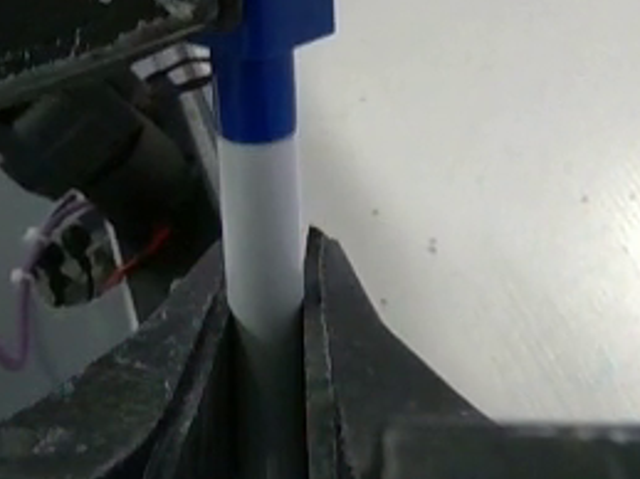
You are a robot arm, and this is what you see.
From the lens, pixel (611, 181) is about 0.500 meters away.
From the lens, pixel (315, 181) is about 0.588 meters away.
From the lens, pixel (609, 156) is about 0.505 meters away.
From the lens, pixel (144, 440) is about 0.075 meters away.
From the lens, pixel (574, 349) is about 0.471 meters away.
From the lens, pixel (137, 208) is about 0.584 meters away.
